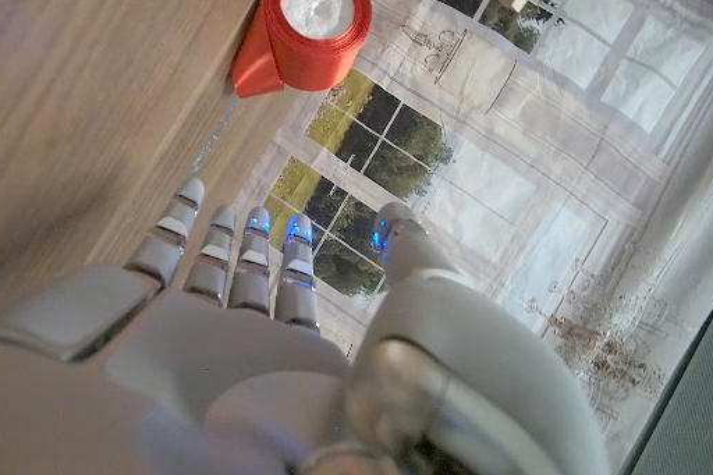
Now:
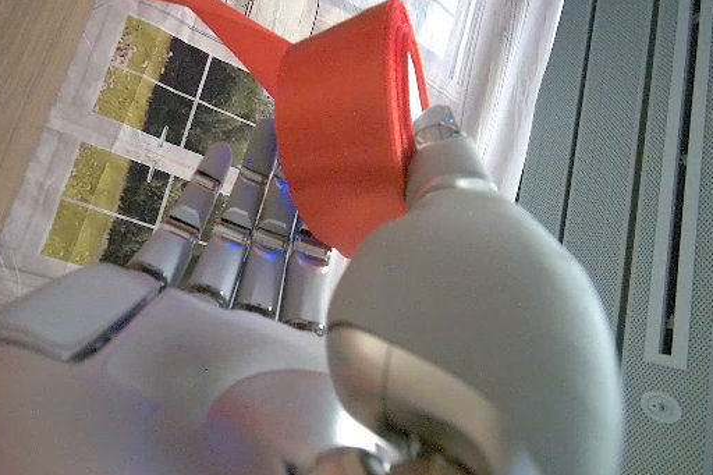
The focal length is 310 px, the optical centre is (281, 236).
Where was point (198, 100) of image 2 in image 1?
[383, 138]
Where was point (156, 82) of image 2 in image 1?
[354, 119]
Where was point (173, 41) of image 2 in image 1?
[374, 87]
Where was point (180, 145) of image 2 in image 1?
[360, 171]
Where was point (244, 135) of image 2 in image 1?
[415, 173]
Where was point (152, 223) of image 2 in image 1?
[325, 227]
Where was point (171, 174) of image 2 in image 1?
[348, 193]
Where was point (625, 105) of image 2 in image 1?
out of view
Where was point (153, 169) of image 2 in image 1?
[336, 186]
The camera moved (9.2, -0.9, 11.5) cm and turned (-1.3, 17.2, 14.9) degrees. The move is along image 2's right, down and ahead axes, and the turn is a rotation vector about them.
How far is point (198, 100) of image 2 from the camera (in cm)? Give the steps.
Match in image 1: (383, 138)
Lens distortion: small, but non-square pixels can throw off triangulation
Estimated depth ≈ 48.3 cm
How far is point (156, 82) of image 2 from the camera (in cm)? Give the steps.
Match in image 1: (354, 119)
Lens distortion: small, but non-square pixels can throw off triangulation
Estimated depth ≈ 46.6 cm
